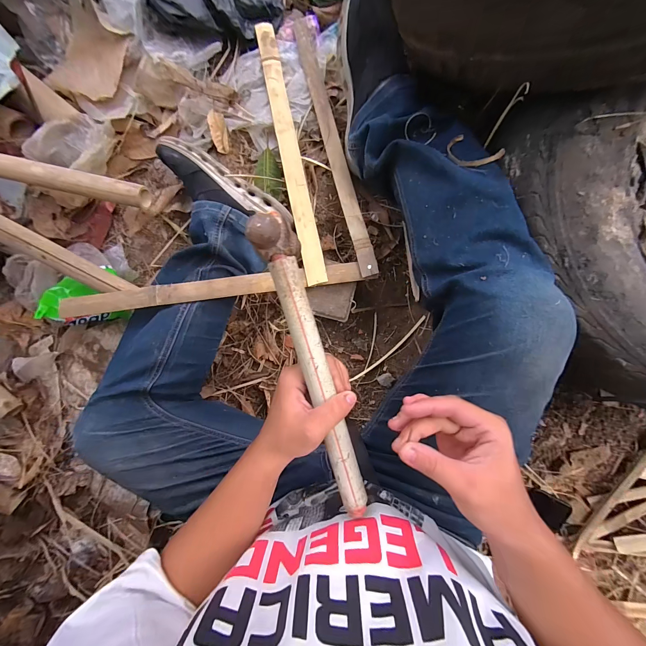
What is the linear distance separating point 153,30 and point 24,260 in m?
0.528

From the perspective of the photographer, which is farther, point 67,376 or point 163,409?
point 67,376

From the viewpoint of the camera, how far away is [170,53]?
0.549m

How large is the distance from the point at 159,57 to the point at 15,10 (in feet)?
0.997

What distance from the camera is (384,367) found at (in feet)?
1.849

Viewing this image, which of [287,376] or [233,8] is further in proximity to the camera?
[233,8]

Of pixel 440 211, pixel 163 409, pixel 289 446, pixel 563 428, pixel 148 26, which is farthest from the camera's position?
pixel 148 26

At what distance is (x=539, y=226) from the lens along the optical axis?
0.344 metres

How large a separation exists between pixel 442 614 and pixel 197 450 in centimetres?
36.2

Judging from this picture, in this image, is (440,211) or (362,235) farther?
(362,235)

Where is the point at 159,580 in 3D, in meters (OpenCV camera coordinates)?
(-0.151, 0.238, 0.270)

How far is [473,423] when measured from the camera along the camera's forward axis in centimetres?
23.0

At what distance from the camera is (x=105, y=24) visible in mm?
579

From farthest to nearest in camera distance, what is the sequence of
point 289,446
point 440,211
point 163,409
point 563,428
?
point 563,428 → point 163,409 → point 440,211 → point 289,446

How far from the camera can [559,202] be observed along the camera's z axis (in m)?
0.332

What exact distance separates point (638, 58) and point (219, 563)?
1.972 feet

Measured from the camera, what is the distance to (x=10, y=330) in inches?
24.38

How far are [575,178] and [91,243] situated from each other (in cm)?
82.6

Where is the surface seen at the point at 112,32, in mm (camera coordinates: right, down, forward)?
(-425, -585, 587)

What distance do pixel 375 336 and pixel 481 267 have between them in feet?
0.852

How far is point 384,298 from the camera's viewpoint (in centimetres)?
56.1

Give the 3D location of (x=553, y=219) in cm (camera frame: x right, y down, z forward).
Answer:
(26.6, -12.0, 33.6)

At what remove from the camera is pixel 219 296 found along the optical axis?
0.486m
